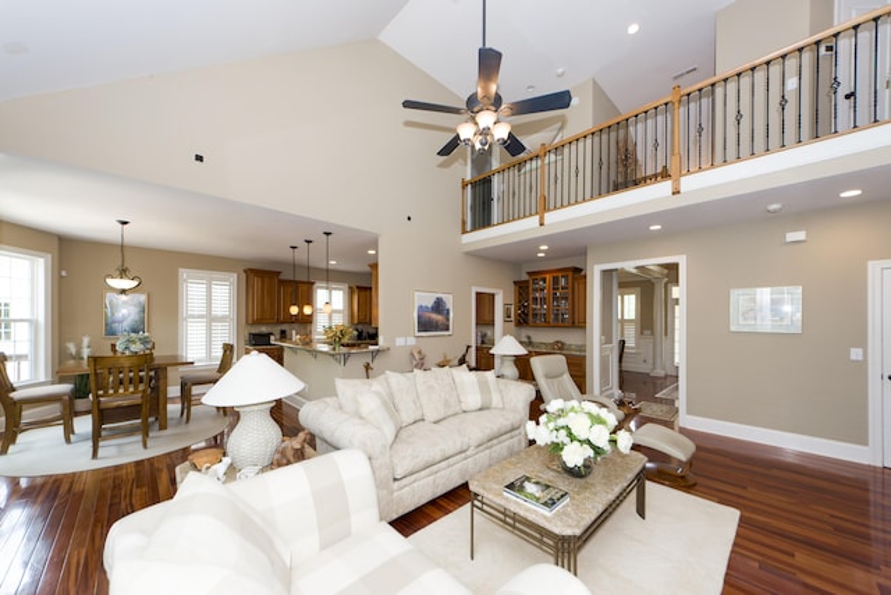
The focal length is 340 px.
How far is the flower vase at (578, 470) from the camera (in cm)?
219.7
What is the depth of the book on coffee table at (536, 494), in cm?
194.8
